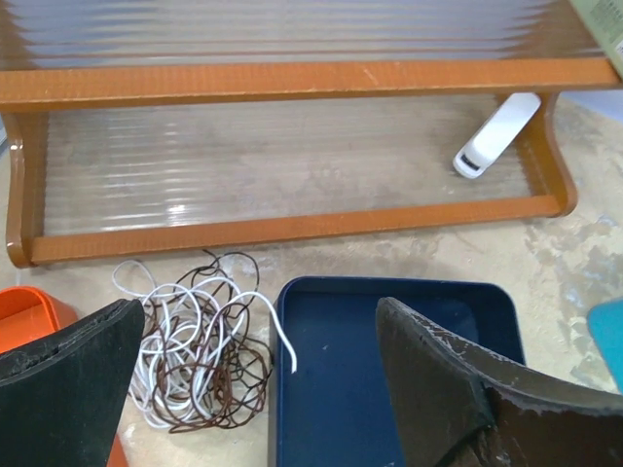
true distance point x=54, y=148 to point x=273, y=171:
20.0 centimeters
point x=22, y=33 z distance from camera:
33.9 centimeters
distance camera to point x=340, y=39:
47.1 centimeters
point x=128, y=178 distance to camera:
36.4 centimeters
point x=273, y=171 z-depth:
39.6 centimeters
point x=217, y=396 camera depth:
29.0 centimeters
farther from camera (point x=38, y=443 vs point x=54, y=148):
Point x=54, y=148
